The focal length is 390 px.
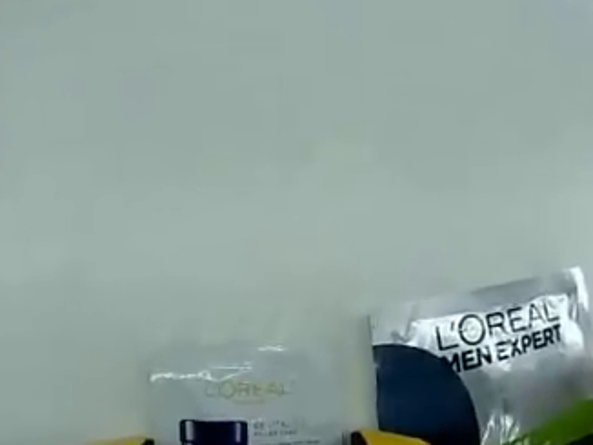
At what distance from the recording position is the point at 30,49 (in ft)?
0.501

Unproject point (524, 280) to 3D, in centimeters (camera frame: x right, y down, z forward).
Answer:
(10.1, 2.2, 14.5)

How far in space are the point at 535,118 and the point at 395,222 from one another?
0.385ft

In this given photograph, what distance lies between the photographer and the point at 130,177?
137 millimetres

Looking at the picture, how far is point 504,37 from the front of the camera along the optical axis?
0.198 metres

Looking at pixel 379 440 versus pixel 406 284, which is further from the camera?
pixel 406 284

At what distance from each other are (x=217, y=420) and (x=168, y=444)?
19mm

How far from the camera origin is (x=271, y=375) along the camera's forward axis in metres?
0.121

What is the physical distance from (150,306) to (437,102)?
0.152 m

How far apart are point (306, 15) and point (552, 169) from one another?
147 mm

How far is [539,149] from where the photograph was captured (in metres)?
0.171

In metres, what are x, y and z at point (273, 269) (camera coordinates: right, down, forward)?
(-0.008, 0.016, 0.133)

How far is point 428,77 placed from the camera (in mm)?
172

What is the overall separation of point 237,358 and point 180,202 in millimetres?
60

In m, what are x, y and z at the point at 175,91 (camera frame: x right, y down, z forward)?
(-0.049, -0.057, 0.151)

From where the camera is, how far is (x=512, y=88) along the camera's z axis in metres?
0.182

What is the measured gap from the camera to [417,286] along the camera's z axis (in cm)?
13.8

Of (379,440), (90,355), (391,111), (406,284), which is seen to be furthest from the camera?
(391,111)

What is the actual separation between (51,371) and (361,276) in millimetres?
118

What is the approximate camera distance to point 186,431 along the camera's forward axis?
110 millimetres

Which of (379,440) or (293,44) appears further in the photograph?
(293,44)

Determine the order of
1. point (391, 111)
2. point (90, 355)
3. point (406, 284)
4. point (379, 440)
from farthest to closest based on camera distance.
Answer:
point (391, 111), point (406, 284), point (90, 355), point (379, 440)
